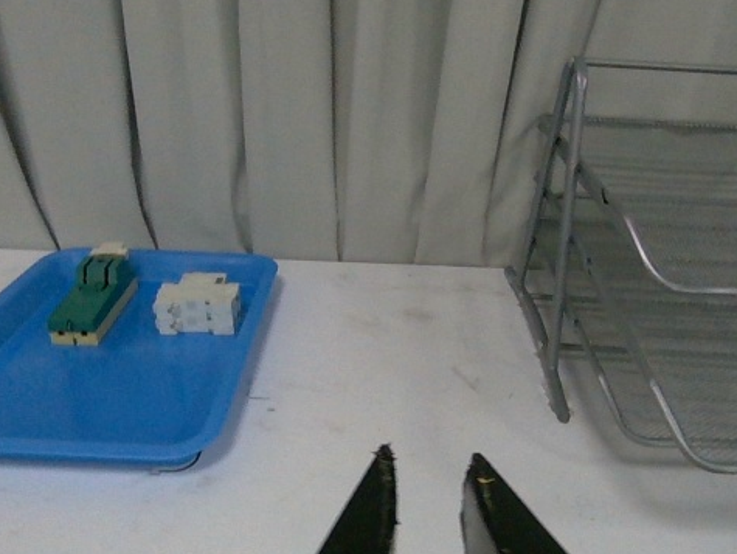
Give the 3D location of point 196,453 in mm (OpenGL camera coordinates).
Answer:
(-120, -123, -422)

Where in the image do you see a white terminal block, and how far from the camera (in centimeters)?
(196,304), 59.3 centimeters

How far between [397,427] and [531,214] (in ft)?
0.943

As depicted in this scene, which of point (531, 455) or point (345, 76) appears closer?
point (531, 455)

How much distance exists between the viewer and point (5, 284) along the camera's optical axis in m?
0.686

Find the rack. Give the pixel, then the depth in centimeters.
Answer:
(568, 250), 52.8 centimeters

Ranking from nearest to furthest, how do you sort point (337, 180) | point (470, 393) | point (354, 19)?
point (470, 393), point (354, 19), point (337, 180)

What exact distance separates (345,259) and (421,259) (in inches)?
3.66

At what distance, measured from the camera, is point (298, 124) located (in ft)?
2.176

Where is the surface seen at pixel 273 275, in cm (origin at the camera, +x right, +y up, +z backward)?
(-10.2, 0.1, -67.4)

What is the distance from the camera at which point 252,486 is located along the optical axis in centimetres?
43.2

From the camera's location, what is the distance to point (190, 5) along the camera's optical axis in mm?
607

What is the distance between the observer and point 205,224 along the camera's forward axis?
73.4cm

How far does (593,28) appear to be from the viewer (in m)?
0.615

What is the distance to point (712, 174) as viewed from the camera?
0.673 m

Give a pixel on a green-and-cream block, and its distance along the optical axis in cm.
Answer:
[86,295], 60.4 cm

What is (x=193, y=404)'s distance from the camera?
20.05 inches

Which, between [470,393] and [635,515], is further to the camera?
[470,393]

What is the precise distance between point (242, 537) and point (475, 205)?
45.1 centimetres

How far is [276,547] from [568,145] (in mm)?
387
